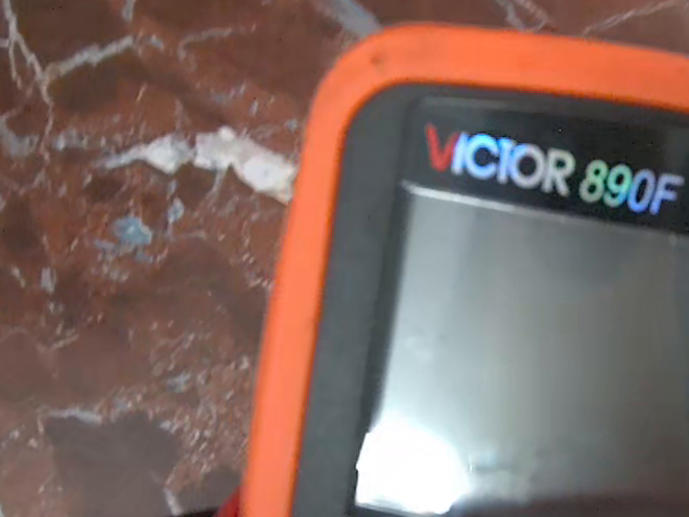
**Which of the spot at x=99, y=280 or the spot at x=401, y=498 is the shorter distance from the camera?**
the spot at x=401, y=498

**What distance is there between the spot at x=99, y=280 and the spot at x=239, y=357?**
around 1.8 inches

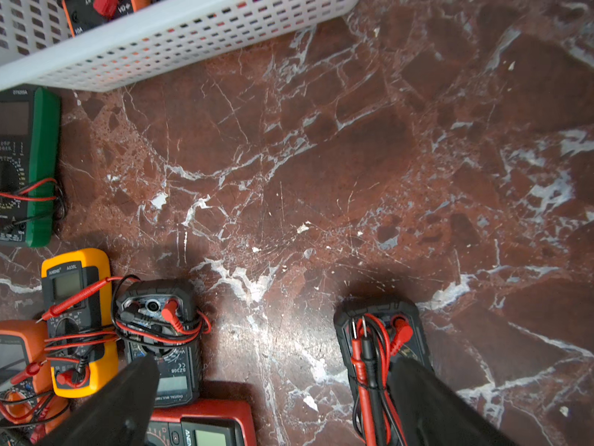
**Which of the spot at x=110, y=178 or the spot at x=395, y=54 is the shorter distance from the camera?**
the spot at x=395, y=54

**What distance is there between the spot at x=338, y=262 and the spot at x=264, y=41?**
around 8.0 inches

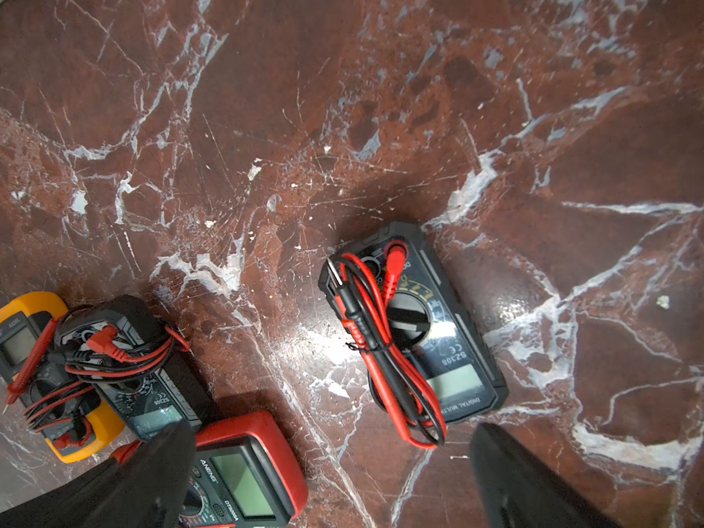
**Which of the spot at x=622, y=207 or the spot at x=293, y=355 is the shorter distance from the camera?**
the spot at x=622, y=207

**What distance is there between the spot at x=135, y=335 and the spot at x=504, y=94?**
around 10.5 inches

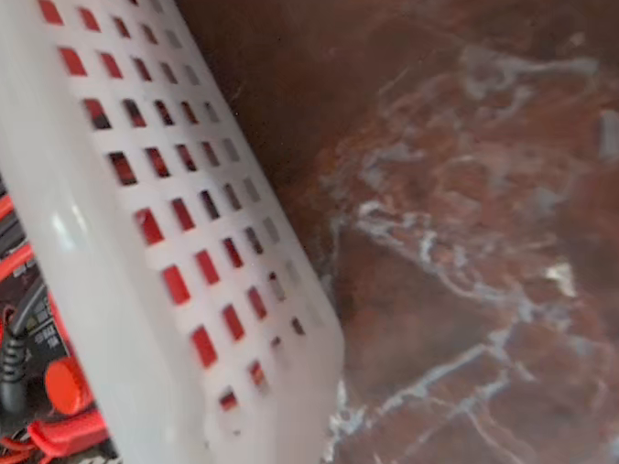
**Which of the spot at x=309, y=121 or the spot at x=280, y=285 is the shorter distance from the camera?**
the spot at x=280, y=285

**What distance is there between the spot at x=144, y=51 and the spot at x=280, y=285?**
around 2.3 inches

